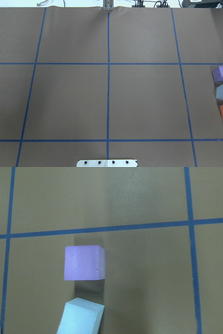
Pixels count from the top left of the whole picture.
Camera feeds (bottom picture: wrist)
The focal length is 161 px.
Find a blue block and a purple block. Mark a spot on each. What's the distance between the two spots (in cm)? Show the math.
Blue block: pixel (81, 316), depth ≈ 26.5 cm
Purple block: pixel (84, 263), depth ≈ 27.7 cm
Difference across the image ≈ 8.8 cm
Depth difference = 27.7 - 26.5 = 1.2 cm
Straight-line distance = sqrt(difference across the image^2 + depth difference^2) = sqrt(8.8^2 + 1.2^2) = 8.9 cm
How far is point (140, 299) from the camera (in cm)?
31.4
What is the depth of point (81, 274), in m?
0.28
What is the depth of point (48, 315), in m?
0.34
